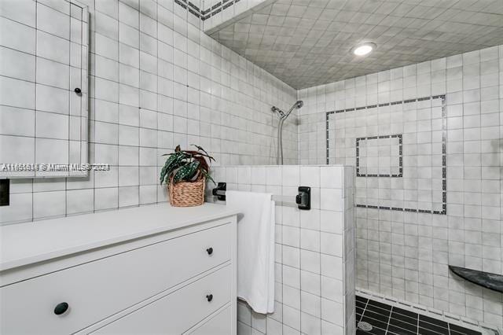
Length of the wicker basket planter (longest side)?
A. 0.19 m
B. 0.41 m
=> A
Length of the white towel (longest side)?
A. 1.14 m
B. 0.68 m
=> B
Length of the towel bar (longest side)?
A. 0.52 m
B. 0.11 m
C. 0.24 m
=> A
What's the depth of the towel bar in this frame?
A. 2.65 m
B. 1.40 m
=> B
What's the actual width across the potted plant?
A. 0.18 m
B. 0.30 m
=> B
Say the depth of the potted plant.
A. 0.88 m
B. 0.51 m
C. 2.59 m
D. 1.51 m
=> D
